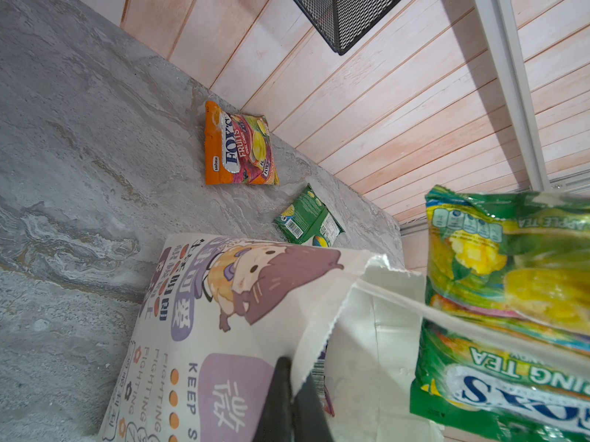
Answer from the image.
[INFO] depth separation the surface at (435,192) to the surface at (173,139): 215 mm
